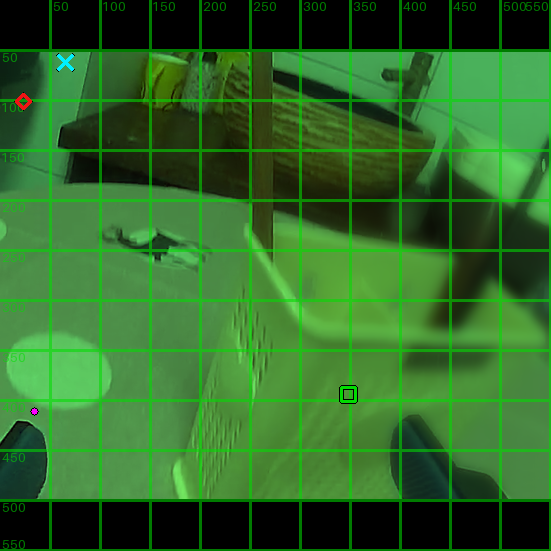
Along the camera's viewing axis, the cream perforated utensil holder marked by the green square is eighteen centimetres out.
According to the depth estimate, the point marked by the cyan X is seventy-three centimetres from the camera.
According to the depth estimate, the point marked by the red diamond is seventy-six centimetres from the camera.
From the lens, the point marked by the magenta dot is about twenty-six centimetres away.
